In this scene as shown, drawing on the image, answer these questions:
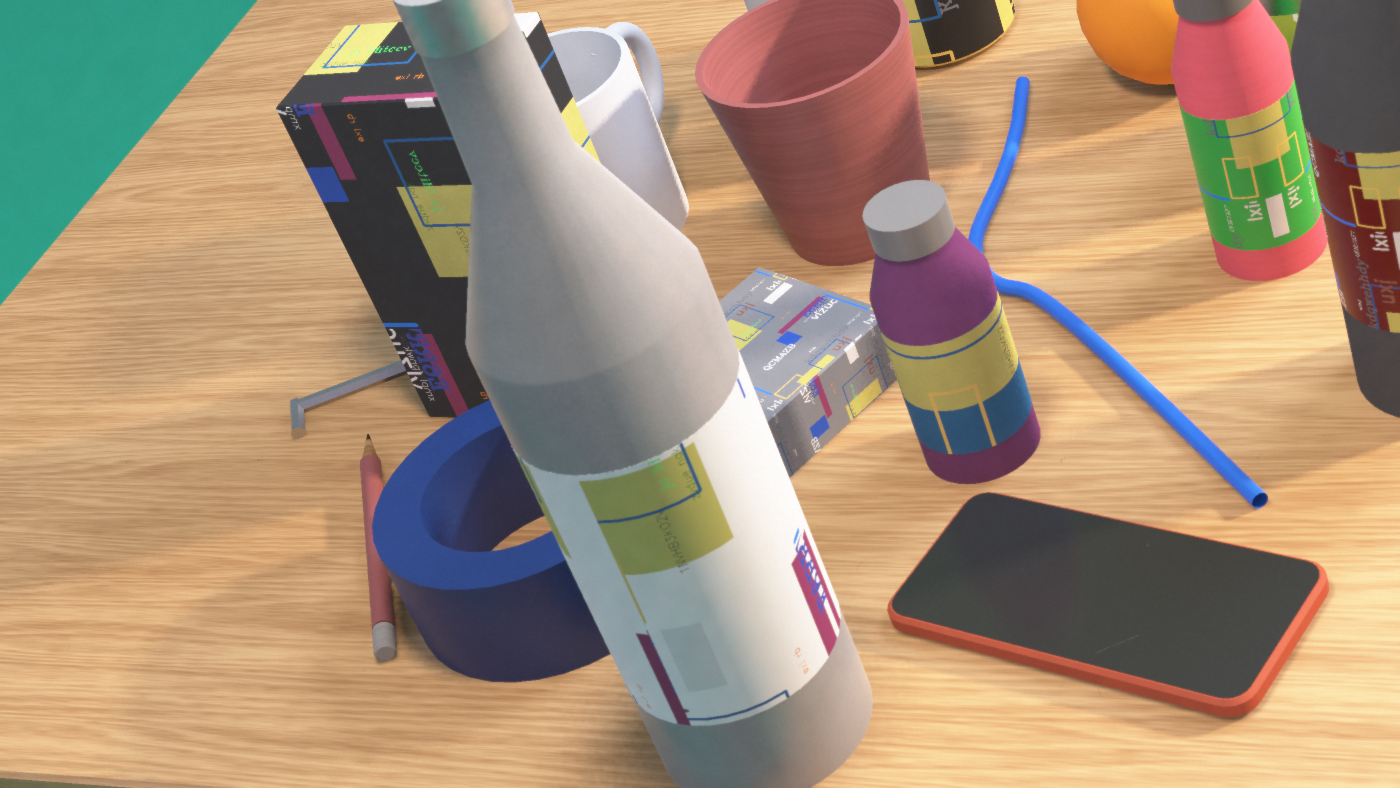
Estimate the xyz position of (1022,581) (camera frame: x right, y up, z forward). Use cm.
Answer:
(11.1, -6.5, 85.5)

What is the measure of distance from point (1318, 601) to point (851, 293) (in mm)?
287

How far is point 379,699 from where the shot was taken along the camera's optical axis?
929mm

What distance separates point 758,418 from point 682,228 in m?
0.359

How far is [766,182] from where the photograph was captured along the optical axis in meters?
1.033

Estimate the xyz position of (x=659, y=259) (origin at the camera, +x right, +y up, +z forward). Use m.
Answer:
(-0.012, 0.039, 0.723)

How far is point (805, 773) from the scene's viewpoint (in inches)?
32.26

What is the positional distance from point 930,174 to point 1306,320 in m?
0.214

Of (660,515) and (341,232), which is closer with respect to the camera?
(660,515)

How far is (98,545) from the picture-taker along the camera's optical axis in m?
1.069

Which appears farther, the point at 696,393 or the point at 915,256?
the point at 915,256

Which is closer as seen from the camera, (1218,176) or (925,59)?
(1218,176)

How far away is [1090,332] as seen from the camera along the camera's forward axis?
0.953 metres

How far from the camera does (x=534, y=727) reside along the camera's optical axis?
2.919 ft

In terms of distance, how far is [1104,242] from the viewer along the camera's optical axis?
3.303 feet

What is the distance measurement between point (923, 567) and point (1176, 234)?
0.206m

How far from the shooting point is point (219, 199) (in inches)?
50.42

